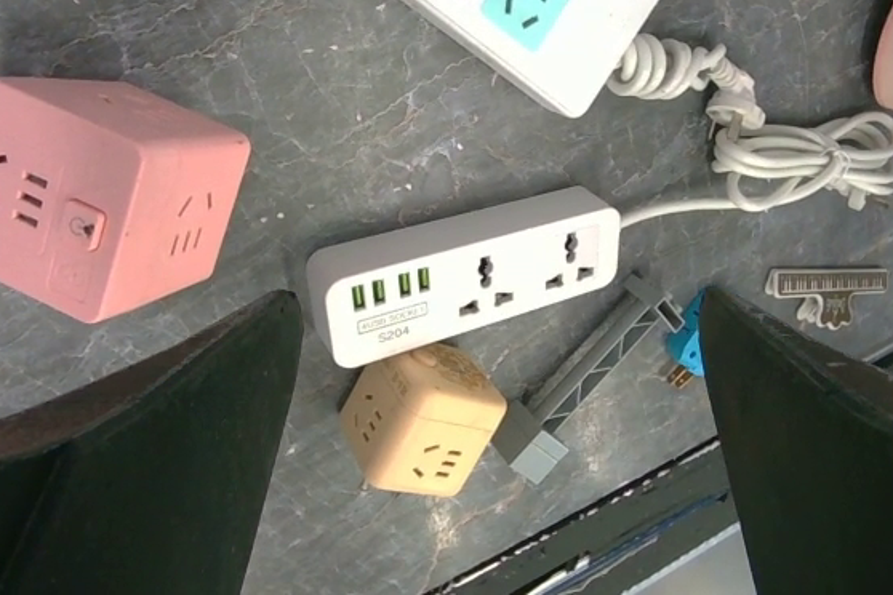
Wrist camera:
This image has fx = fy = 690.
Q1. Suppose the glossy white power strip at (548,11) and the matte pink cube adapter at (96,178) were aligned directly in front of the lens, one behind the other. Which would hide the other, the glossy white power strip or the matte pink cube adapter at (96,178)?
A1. The matte pink cube adapter.

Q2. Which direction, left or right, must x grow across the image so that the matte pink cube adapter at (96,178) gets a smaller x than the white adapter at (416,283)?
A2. Right.

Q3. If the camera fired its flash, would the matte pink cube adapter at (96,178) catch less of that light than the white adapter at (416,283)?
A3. No.

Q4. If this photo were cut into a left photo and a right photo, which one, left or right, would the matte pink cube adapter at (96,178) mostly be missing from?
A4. Right.

